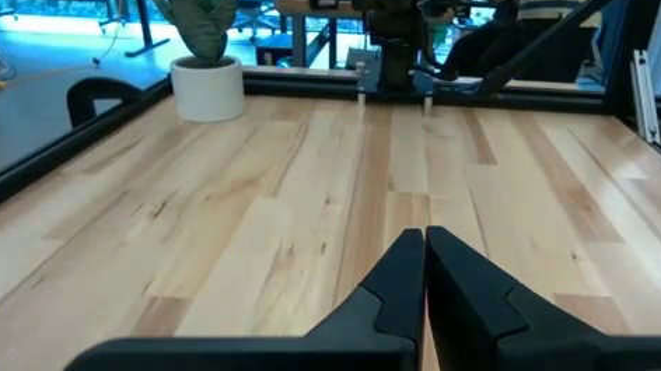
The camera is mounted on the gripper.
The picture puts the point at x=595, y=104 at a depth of 683 mm.
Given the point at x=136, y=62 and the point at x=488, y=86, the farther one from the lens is the point at x=136, y=62.
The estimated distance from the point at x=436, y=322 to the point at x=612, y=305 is 301 mm.
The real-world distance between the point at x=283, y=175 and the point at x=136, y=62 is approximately 3554 mm.
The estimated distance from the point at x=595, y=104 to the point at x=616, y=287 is 457 mm.
